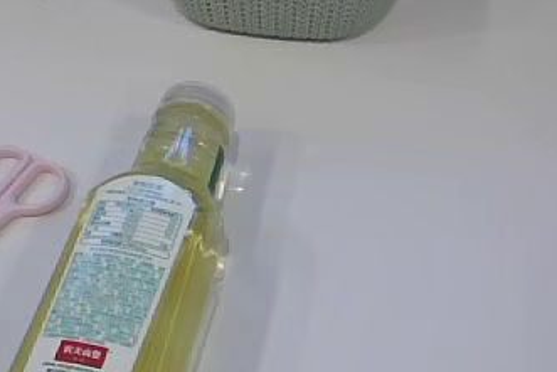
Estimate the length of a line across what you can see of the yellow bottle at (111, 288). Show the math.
True size: about 7.0 cm
Opposite edges: (55, 269), (210, 321)
Size in the image = sqrt((210 - 55)^2 + (321 - 269)^2) = 163 px
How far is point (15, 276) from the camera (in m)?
0.396
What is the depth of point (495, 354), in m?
0.376
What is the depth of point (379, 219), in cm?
42.2
